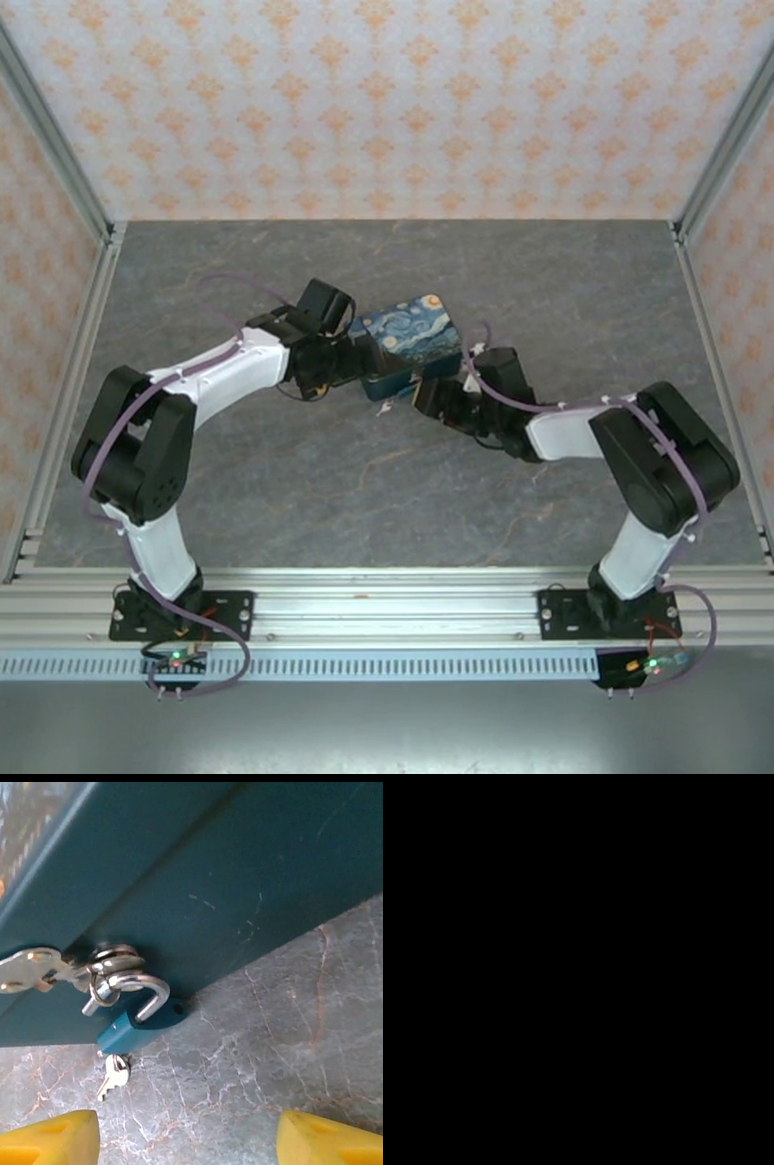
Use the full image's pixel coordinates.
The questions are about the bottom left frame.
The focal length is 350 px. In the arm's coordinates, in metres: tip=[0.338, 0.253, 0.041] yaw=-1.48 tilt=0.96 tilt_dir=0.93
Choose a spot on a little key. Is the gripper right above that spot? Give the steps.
Little key: at (112, 1074)
Where the gripper would land: (244, 1114)
Offset right in the picture ≈ -0.073 m
Offset up in the picture ≈ 0.007 m
Picture right, in the arm's axes = (cos(yaw), sin(yaw)) = (cos(-1.48), sin(-1.48)) = (0.091, -0.996)
Picture up, in the arm's axes = (-sin(yaw), cos(yaw)) = (0.996, 0.091)
Move = offset right × picture right + offset up × picture up = -0.073 × (0.091, -0.996) + 0.007 × (0.996, 0.091) = (0.000, 0.073) m
Target = tip + move = (0.338, 0.253) + (0.000, 0.073) = (0.338, 0.326) m
Distance to move = √(0.000² + 0.073²) = 0.073 m
Lined up (within 0.02 m)? 0.073 ≥ 0.02, so no
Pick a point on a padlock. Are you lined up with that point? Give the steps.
Padlock: at (138, 1025)
Where the gripper would land: (244, 1114)
Offset right in the picture ≈ -0.023 m
Offset up in the picture ≈ 0.027 m
Picture right, in the arm's axes = (cos(yaw), sin(yaw)) = (cos(-1.48), sin(-1.48)) = (0.091, -0.996)
Picture up, in the arm's axes = (-sin(yaw), cos(yaw)) = (0.996, 0.091)
Move = offset right × picture right + offset up × picture up = -0.023 × (0.091, -0.996) + 0.027 × (0.996, 0.091) = (0.025, 0.025) m
Target = tip + move = (0.338, 0.253) + (0.025, 0.025) = (0.363, 0.278) m
Distance to move = √(0.025² + 0.025²) = 0.035 m
Lined up (within 0.02 m)? 0.035 ≥ 0.02, so no
